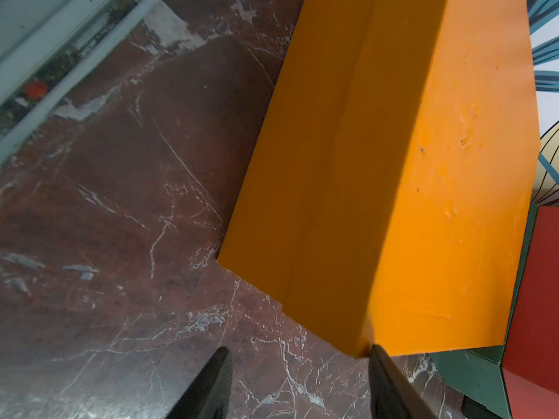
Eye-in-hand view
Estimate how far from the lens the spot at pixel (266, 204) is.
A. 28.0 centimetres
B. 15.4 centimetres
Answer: B. 15.4 centimetres
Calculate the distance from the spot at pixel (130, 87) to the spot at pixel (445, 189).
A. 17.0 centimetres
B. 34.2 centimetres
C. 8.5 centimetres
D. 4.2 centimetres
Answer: A. 17.0 centimetres
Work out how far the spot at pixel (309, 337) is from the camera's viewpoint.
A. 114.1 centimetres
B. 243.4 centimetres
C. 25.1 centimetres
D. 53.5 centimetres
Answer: C. 25.1 centimetres
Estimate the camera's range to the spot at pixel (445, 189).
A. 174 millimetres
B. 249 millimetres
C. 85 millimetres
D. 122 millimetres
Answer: D. 122 millimetres
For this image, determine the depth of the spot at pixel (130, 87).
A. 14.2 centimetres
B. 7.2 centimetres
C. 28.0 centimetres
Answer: A. 14.2 centimetres
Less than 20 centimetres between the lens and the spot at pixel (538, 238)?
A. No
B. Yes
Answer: A. No
